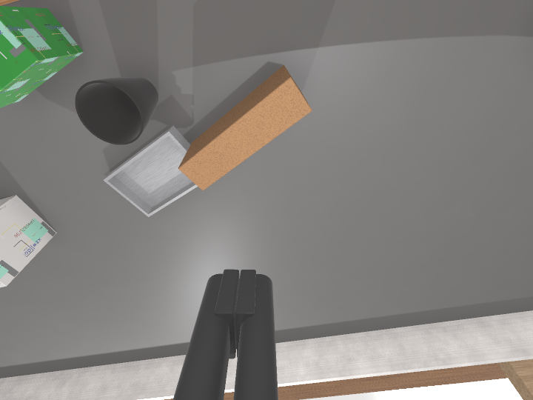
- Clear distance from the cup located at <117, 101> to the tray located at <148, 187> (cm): 2.8 centimetres
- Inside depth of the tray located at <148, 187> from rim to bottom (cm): 1.9 centimetres
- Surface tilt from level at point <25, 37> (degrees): 90 degrees
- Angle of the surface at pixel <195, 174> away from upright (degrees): 90 degrees
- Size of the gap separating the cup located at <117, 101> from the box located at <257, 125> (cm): 5.5 centimetres
